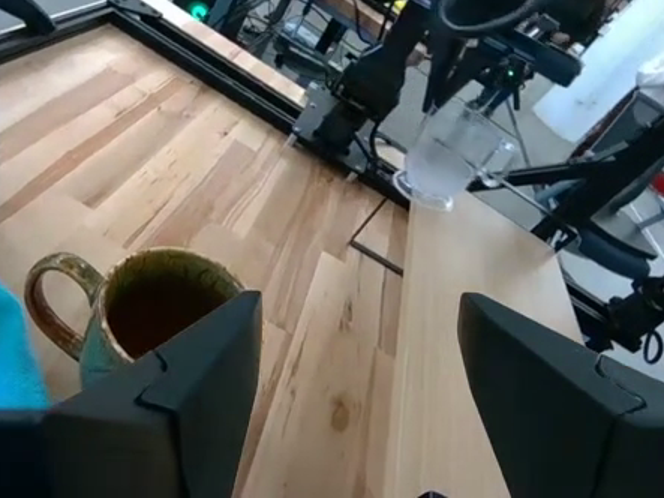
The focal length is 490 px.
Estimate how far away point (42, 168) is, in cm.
45.6
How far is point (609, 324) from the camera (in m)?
0.827
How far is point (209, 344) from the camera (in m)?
0.079
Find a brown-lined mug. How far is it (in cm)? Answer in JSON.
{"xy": [167, 285], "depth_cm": 33.4}
